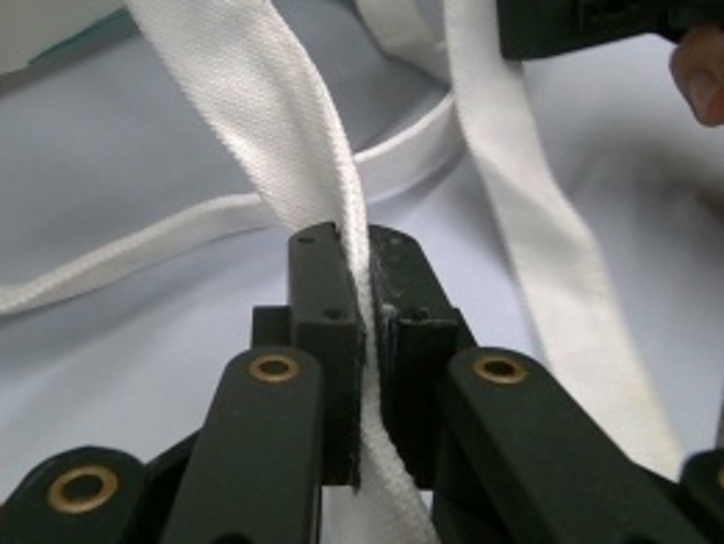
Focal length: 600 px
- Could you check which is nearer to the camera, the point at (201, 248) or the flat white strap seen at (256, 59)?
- the flat white strap seen at (256, 59)
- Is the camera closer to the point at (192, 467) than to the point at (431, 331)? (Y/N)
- Y
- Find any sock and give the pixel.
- not visible
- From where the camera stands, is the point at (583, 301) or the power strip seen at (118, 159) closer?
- no power strip in view
